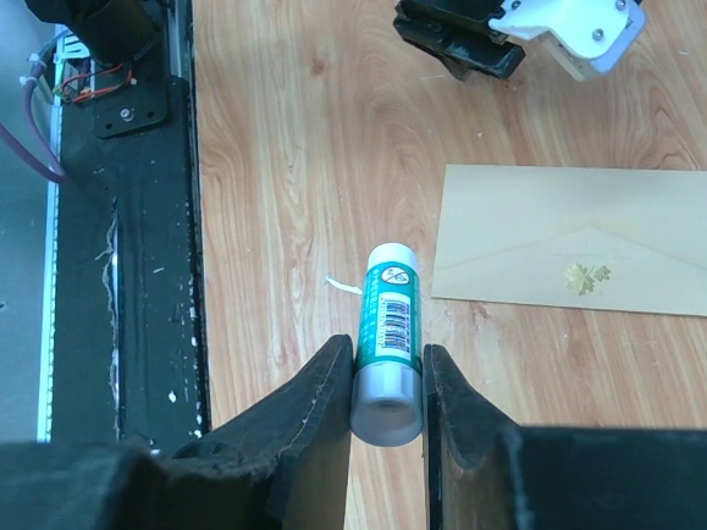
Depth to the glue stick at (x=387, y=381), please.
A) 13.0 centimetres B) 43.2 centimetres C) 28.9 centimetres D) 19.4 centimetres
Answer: A)
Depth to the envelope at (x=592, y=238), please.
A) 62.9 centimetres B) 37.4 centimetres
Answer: B)
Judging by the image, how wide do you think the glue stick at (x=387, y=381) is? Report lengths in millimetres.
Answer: 17 millimetres
